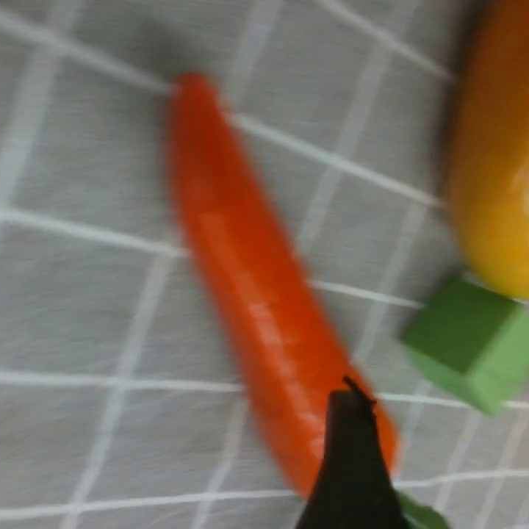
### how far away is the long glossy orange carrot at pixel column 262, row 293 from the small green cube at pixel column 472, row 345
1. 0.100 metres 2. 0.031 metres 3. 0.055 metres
1

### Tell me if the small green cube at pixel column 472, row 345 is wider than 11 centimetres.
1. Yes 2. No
2

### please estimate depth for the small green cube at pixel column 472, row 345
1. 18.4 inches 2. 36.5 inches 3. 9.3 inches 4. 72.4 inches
3

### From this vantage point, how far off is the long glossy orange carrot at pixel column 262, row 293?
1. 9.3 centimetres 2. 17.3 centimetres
2

